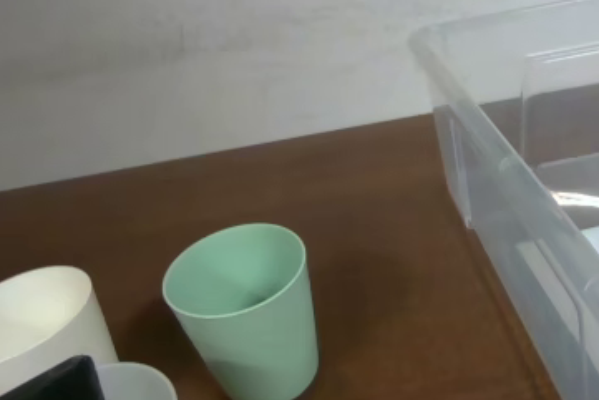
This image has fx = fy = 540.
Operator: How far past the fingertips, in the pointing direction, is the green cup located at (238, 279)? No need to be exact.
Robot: 20 cm
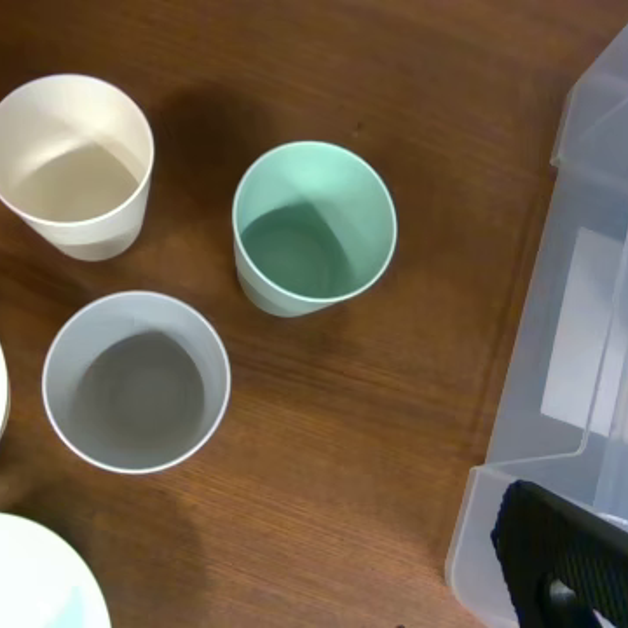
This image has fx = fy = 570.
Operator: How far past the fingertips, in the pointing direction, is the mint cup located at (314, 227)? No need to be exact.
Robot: 25 cm
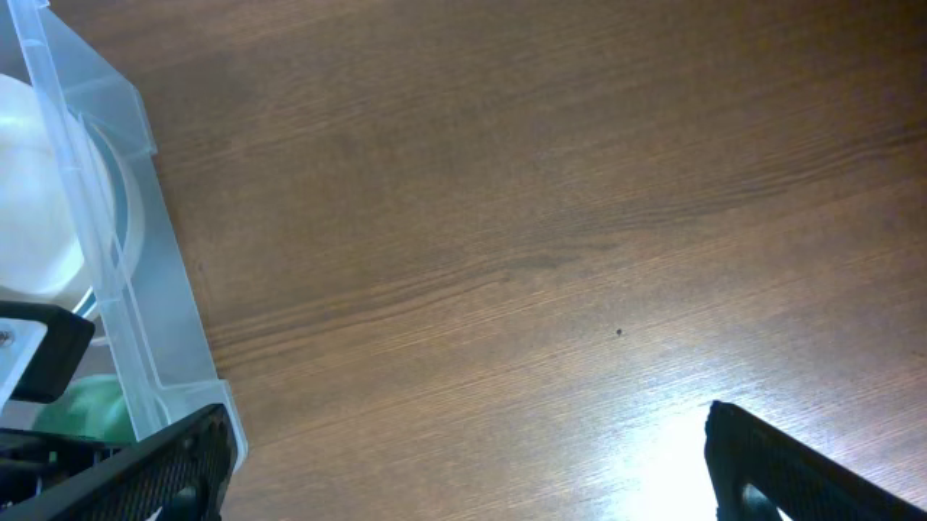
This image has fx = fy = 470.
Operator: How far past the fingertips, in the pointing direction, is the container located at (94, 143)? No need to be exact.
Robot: 25 cm
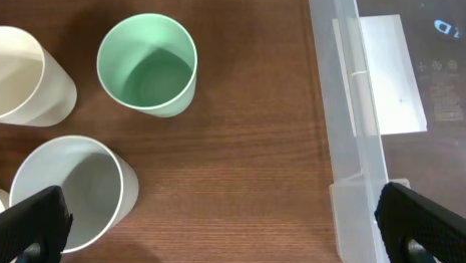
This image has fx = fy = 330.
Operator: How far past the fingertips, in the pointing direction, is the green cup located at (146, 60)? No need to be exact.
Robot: 23 cm
